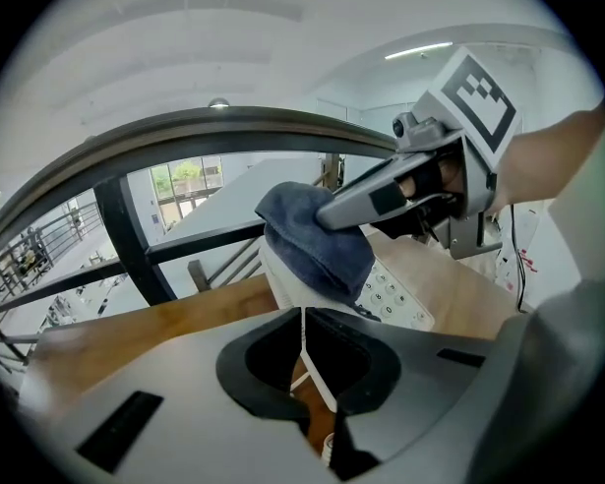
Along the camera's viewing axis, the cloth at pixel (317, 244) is 0.14m out.
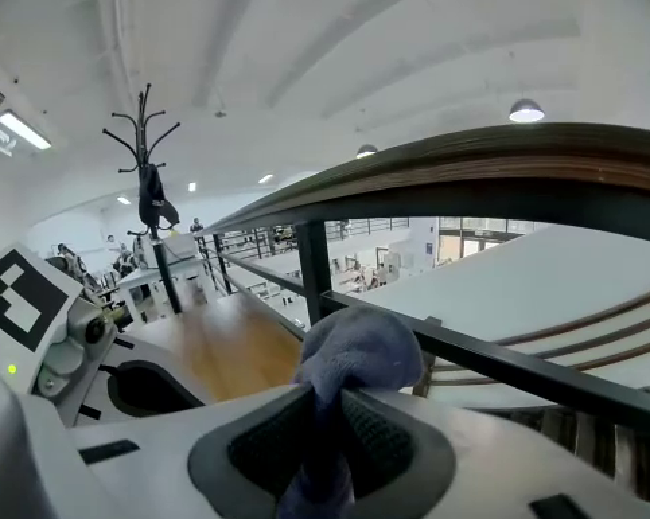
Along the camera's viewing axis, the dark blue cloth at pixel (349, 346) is 0.10m out.
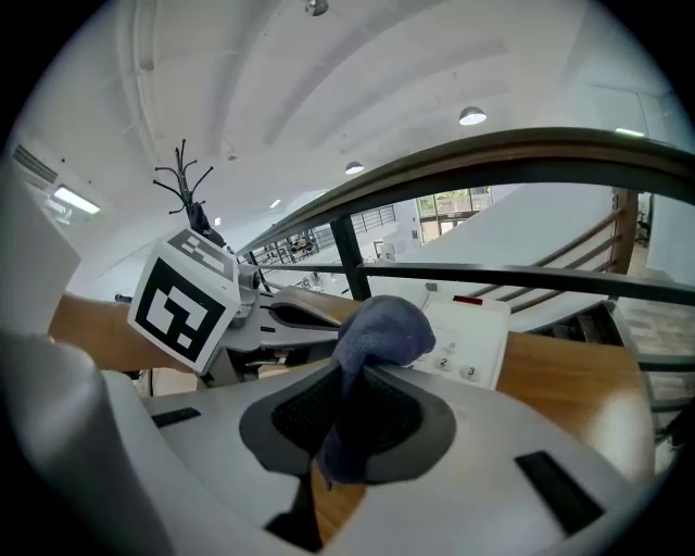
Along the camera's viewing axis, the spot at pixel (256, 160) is 3.64m out.
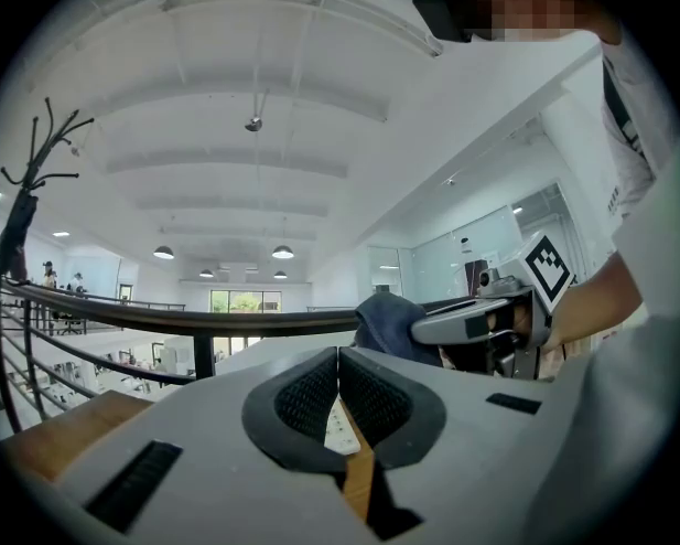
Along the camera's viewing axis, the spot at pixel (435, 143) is 1.63m out.
